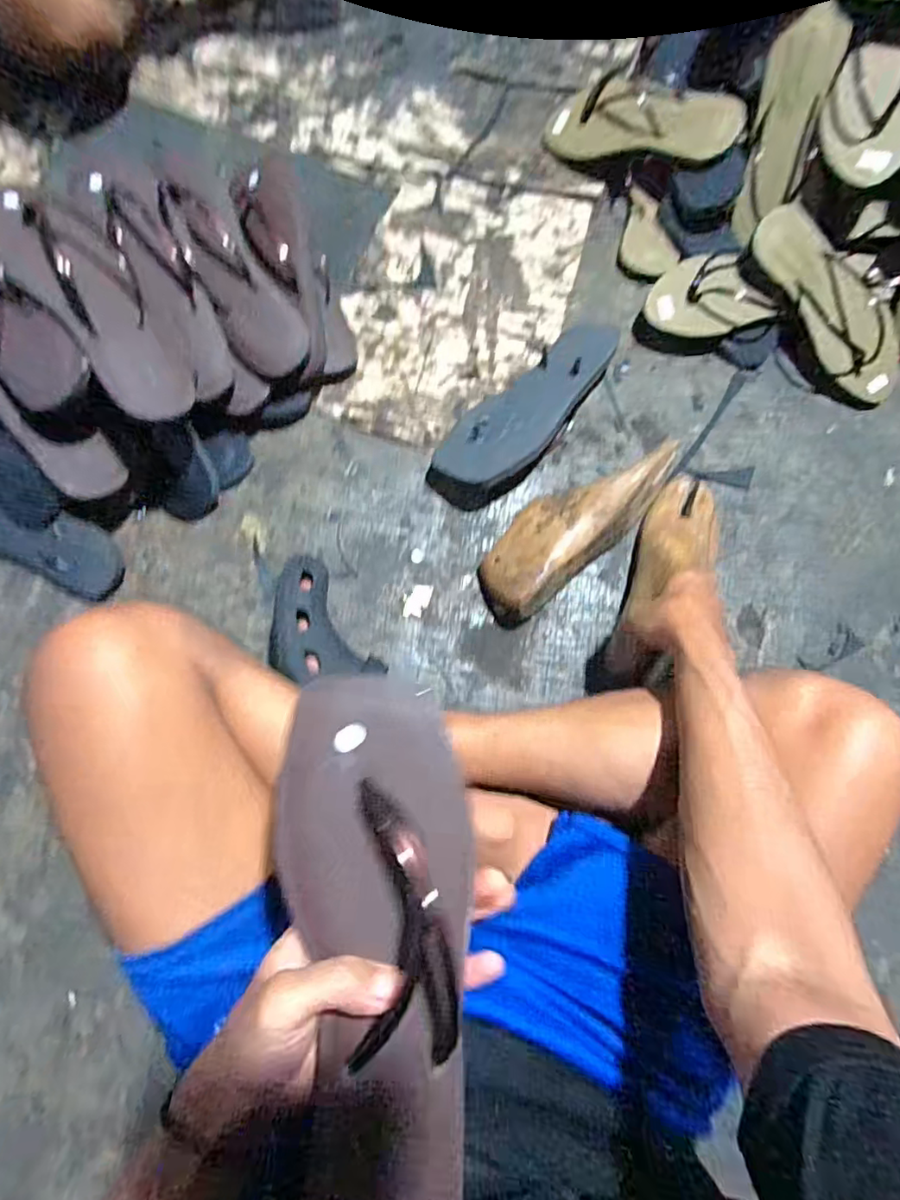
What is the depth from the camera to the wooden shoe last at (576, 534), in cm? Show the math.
Edges: (486, 605), (673, 441)
Physical size across the view ≈ 26.2 cm
Apparent size = √((673 − 486)² + (605 − 441)²) = 249 px
Focal length ≈ 570 px
Distance from the camera = focal length × physical size / apparent size = 570 × 26.2 / 249 = 60.0 cm
